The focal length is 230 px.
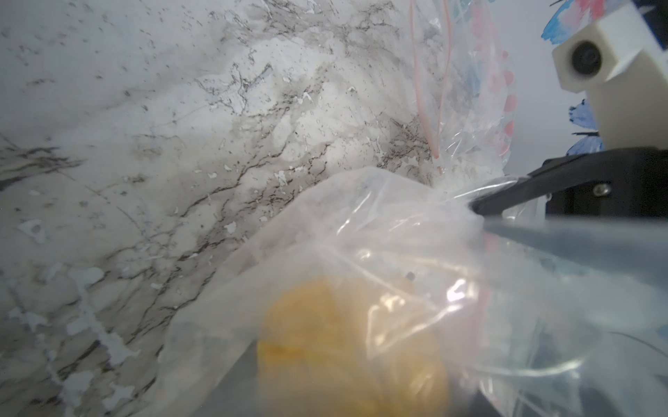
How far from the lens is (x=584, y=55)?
0.429ft

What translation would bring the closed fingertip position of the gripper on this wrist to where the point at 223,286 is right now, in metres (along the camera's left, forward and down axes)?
(0.064, 0.036, -0.011)

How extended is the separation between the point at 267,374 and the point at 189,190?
0.339 ft

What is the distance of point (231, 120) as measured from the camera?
15.7cm

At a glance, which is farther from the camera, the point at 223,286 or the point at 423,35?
the point at 423,35

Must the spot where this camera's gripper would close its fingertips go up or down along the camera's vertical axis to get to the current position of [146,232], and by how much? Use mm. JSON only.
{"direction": "up", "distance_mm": 41}

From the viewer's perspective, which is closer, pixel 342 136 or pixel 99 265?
pixel 99 265

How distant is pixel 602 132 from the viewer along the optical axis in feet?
0.464

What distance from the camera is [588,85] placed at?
135 millimetres

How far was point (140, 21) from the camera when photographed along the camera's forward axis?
137 millimetres

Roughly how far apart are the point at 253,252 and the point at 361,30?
27.0cm

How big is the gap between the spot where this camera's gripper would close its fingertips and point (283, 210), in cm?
9.4

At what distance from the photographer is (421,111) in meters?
0.316

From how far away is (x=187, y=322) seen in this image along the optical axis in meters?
0.119

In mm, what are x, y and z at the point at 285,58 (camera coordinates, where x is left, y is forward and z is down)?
(43, 196, -121)

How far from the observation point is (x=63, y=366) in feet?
0.305

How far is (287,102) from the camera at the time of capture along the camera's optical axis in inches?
7.37

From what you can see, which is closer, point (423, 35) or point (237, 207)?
point (237, 207)

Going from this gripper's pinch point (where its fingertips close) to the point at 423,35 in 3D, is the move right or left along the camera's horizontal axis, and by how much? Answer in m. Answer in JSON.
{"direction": "right", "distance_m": 0.140}

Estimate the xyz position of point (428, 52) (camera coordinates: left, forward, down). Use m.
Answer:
(-0.145, 0.372, -0.238)

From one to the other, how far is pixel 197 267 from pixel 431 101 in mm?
350

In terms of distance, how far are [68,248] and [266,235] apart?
8.7 centimetres

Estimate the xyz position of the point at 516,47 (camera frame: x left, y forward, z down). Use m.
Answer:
(-0.334, 0.436, -0.288)

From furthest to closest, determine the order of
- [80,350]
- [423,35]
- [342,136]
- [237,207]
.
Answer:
[423,35] > [342,136] > [237,207] > [80,350]

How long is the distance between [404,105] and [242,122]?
210mm

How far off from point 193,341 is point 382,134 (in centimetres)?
22.8

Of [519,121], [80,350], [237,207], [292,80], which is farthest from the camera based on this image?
[519,121]
